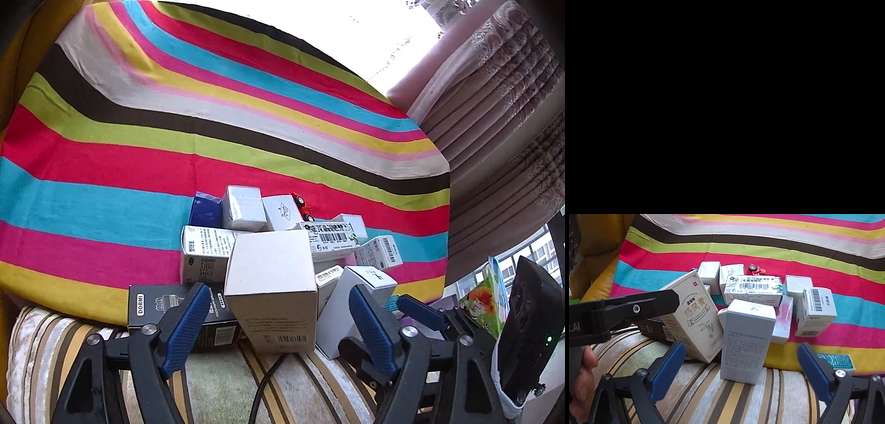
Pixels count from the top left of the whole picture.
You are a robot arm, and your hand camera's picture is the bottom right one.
Quick check: width of the tall white carton at column 746, row 338? Answer in centimetres. A rough figure will do. Return JSON.
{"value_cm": 4}
